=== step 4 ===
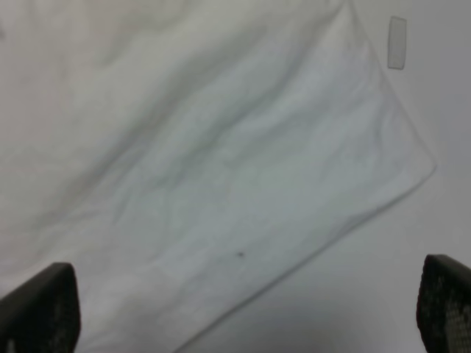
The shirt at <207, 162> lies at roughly 26.2 centimeters from the camera.
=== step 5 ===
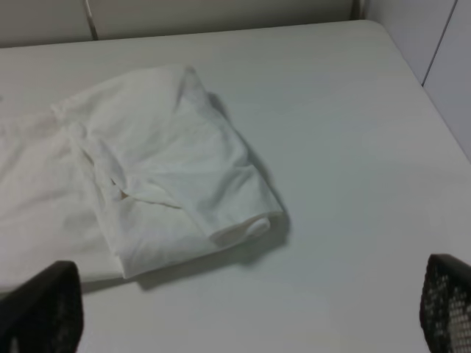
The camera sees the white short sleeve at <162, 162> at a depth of 48.8 centimeters.
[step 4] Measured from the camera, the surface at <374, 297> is 31.1 centimeters away.
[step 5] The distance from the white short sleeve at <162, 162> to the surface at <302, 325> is 22.4 centimeters.
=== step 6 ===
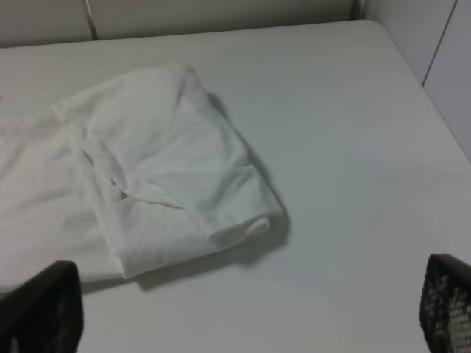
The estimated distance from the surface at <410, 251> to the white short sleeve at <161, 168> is 26.5 centimeters.
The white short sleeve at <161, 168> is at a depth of 48.7 centimeters.
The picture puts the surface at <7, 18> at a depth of 64.4 centimeters.
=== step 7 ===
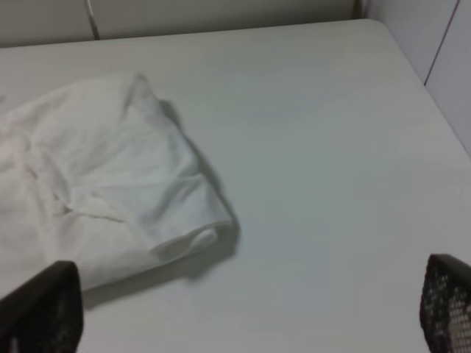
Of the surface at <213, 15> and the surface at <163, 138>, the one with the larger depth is the surface at <213, 15>.
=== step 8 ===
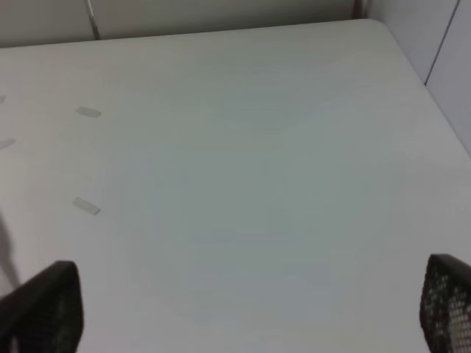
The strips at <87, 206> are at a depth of 45.8 centimeters.
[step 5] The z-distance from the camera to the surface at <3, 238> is 42.8 centimeters.
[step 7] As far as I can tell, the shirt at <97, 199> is 44.8 centimeters from the camera.
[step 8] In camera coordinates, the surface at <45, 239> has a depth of 43.0 centimeters.
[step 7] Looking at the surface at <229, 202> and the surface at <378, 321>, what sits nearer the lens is the surface at <378, 321>.
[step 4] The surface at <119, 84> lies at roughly 24.0 centimeters from the camera.
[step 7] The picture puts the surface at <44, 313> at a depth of 10.8 centimeters.
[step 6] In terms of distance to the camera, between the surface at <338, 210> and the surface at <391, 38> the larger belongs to the surface at <391, 38>.
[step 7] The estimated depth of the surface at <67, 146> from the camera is 49.2 centimeters.
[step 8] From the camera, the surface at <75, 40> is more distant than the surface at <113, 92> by 10.1 centimeters.
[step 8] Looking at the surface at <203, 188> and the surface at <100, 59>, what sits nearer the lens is the surface at <203, 188>.
